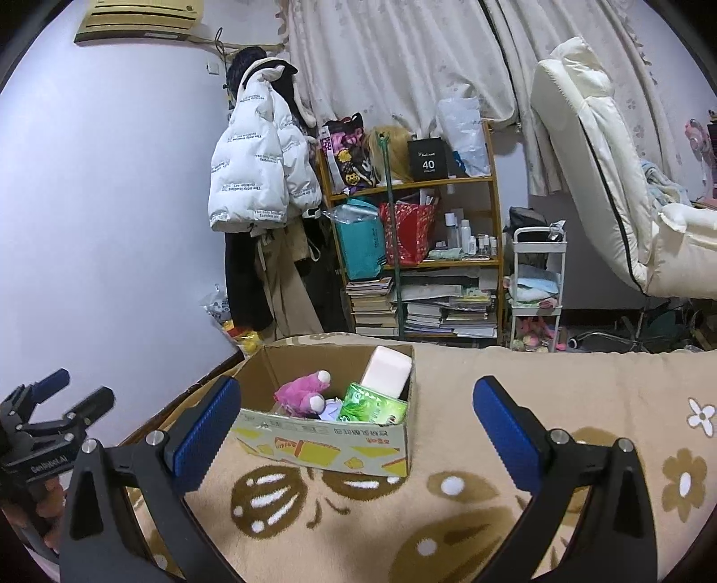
From where this photo was taken, how far away is the white cart seen at column 534, row 287 in millimetres? Reply in plain English.
Roughly 838mm from the viewpoint.

From where this photo was taken, how far away is the plush seen at column 302, row 394 in millimetres? Reply in plain English.
Roughly 354mm from the viewpoint.

From where this photo was taken, how far away is the spot at column 438, row 380 in millimetres? Reply in plain English.
Roughly 455mm from the viewpoint.

From where this photo was taken, how far away is the spot at column 172, row 382 in millimetres? Reply in plain English.
Roughly 1047mm from the viewpoint.

From where this photo was taken, how far away is the spot at column 382, row 110 in millimetres? Reply in plain English.
Roughly 1053mm from the viewpoint.

From where this photo was taken, how far away is the spot at column 329, row 450 in millimetres? Reply in plain English.
Roughly 284mm from the viewpoint.

Depth reading at the spot at column 248, row 126 in millimetres? Reply in plain English.
Roughly 821mm.

From where this photo was taken, how far away is the spot at column 524, row 440 in millimetres? Reply in plain English.
Looks like 64mm.

